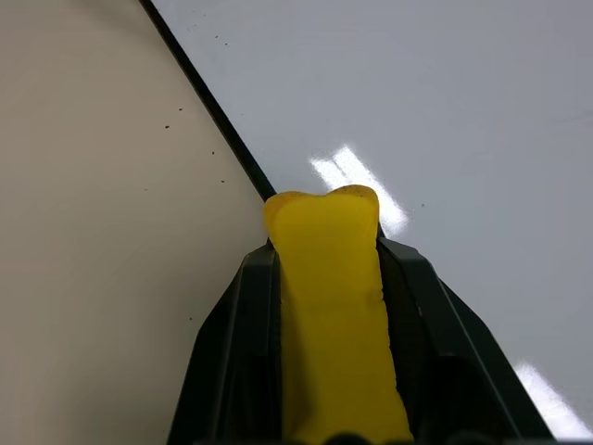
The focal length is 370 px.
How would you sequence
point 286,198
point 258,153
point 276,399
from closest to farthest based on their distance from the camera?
point 276,399, point 286,198, point 258,153

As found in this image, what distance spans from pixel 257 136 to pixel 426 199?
0.203 feet

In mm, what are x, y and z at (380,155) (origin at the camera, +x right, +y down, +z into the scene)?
(30, -23, 125)

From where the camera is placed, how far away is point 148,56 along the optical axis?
14.1 centimetres

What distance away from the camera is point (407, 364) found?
0.07 m

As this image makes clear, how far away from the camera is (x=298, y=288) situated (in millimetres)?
83

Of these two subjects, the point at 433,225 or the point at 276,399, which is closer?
the point at 276,399

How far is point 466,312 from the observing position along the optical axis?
2.68 inches

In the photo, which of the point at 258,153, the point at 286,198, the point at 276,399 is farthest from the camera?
the point at 258,153

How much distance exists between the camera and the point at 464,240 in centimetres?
11.4

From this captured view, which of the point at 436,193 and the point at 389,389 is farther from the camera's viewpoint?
the point at 436,193

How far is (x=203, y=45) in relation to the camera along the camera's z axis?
0.15 metres

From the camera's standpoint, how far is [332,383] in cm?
7.4

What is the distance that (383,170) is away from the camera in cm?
12.3

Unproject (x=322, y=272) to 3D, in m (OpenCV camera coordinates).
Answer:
(0.007, 0.011, 0.084)

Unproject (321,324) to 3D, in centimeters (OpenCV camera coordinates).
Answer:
(0.6, 2.2, 8.0)

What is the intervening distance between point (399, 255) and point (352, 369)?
27 millimetres

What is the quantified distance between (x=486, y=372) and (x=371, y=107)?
3.79 inches

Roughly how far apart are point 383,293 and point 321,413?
0.03 metres

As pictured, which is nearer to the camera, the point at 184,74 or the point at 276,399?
the point at 276,399

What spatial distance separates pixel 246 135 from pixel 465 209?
78mm

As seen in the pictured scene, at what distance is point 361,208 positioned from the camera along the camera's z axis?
0.09 m
